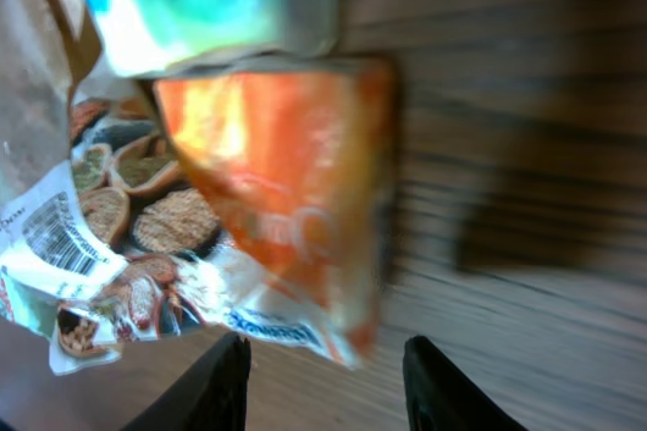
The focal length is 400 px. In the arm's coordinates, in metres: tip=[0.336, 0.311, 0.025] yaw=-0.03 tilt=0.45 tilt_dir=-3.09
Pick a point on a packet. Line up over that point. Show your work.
Packet: pixel (170, 32)
Where the gripper would land: (343, 342)
Gap right in the image ≈ -0.034 m
Gap up in the image ≈ 0.070 m
Image right, in the arm's axes = (cos(yaw), sin(yaw)) = (cos(-0.03), sin(-0.03)) = (1.000, -0.030)
Image up, in the arm's axes = (-sin(yaw), cos(yaw)) = (0.030, 1.000)
Move = gap right × image right + gap up × image up = -0.034 × (1.000, -0.030) + 0.070 × (0.030, 1.000) = (-0.032, 0.071) m
Target = tip + move = (0.336, 0.311) + (-0.032, 0.071) = (0.304, 0.382) m
Distance to move = √((-0.032)² + 0.071²) = 0.078 m
Lined up before the move (within 0.02 m)? 0.078 ≥ 0.02, so no
